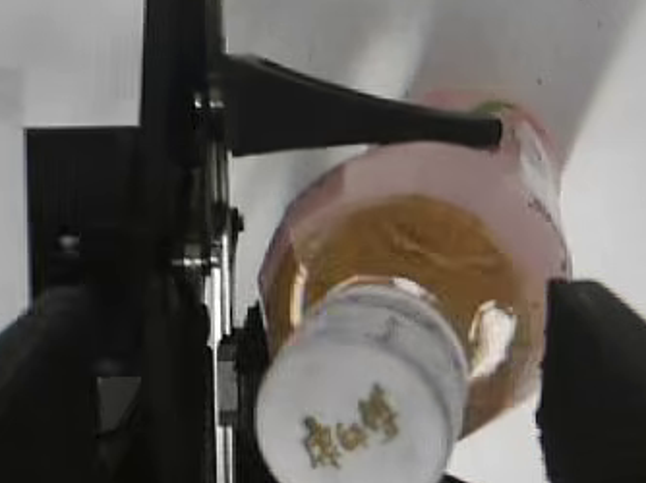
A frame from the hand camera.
Query: The cap at pixel <360, 429> — depth? No need to be exact.
Result: 0.13 meters.
